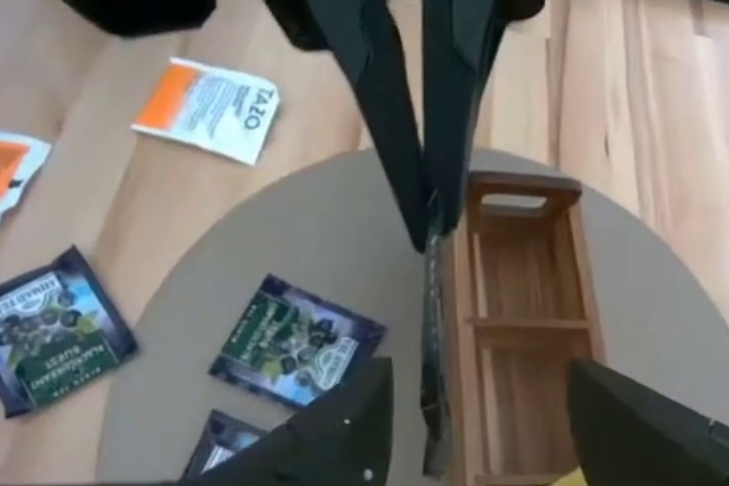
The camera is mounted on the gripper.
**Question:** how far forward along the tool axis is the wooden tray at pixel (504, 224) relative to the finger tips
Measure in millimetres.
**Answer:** approx. 214 mm

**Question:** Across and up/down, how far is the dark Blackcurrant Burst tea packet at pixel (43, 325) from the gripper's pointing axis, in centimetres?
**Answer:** left by 21.9 cm; down by 5.7 cm

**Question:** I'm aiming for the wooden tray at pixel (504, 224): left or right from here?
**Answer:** right

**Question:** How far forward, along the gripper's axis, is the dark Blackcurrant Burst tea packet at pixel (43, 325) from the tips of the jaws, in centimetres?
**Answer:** approx. 15.0 cm

